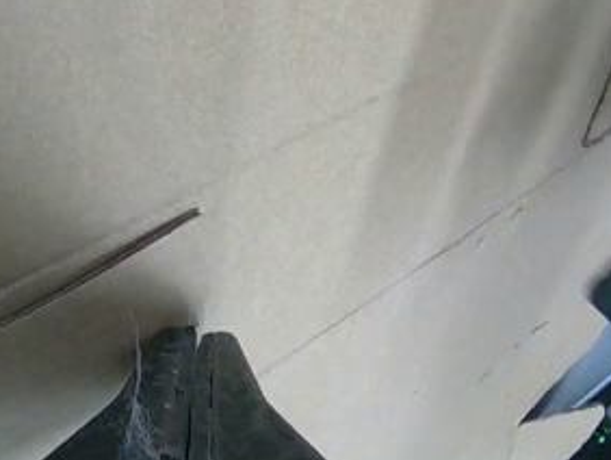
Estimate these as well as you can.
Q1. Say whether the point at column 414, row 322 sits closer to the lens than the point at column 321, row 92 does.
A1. no

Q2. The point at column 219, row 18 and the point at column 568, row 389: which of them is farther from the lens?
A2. the point at column 568, row 389

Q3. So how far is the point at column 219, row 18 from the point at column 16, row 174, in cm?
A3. about 3.3 centimeters

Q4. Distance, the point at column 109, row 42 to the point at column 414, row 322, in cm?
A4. about 14.9 centimeters

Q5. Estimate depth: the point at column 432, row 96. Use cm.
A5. about 16.4 centimeters

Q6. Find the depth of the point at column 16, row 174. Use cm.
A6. about 9.6 centimeters

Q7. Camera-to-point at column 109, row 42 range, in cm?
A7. about 9.6 centimeters

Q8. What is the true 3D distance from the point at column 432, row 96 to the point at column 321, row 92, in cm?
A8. about 3.6 centimeters

